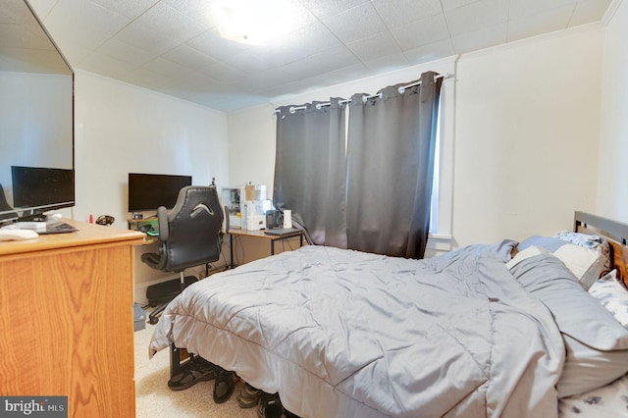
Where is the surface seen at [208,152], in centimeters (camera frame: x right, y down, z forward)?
(-150, -80, 393)

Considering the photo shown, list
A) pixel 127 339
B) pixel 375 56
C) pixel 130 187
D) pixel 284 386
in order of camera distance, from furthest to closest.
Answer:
1. pixel 130 187
2. pixel 375 56
3. pixel 284 386
4. pixel 127 339

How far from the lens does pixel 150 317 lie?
102 inches

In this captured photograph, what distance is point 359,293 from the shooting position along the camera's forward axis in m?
1.47

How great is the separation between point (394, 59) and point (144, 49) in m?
2.16

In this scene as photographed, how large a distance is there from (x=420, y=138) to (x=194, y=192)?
2.16 m

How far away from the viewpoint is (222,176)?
163 inches

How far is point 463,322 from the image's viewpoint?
111 centimetres

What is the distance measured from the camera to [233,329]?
1.32 meters

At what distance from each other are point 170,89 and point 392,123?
2549 millimetres

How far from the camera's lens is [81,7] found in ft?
5.80

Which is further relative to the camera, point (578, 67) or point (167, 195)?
point (167, 195)

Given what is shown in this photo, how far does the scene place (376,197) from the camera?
2805mm

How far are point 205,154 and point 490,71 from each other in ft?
11.2

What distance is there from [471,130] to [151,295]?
369 centimetres

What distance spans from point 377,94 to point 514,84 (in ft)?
3.76

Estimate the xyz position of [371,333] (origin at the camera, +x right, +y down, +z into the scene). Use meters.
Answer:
(0.23, 0.50, 1.10)

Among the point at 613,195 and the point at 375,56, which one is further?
the point at 375,56

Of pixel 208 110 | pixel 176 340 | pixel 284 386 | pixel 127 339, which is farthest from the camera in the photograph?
pixel 208 110

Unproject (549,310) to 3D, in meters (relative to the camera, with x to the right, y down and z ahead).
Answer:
(0.87, 0.38, 1.02)

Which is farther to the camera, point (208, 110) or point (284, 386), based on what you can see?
point (208, 110)

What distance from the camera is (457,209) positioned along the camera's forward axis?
8.34 feet

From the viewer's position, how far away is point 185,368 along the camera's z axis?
174 centimetres
